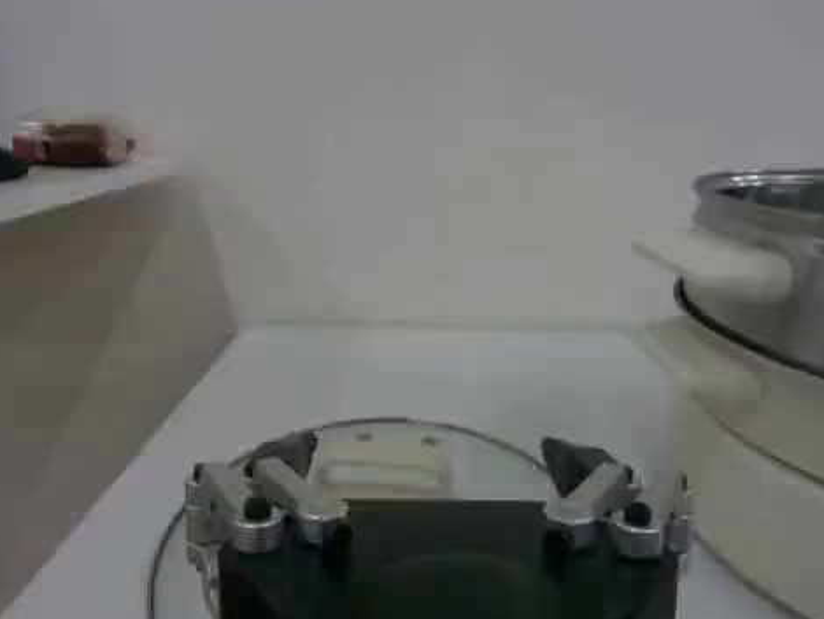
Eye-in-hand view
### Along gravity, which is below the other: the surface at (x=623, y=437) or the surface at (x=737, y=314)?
The surface at (x=623, y=437).

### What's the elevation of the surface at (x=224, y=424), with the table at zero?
Around 0.0 centimeters.

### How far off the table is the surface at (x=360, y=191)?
Around 16.4 centimeters.

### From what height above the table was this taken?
Around 27.0 centimeters.

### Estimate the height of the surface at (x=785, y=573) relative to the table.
Around 2.5 centimeters.

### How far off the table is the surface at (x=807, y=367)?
Around 14.6 centimeters.

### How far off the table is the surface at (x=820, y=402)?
Around 13.1 centimeters.

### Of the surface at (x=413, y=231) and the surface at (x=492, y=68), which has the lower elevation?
The surface at (x=413, y=231).

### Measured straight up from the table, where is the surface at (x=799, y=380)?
Around 13.9 centimeters.

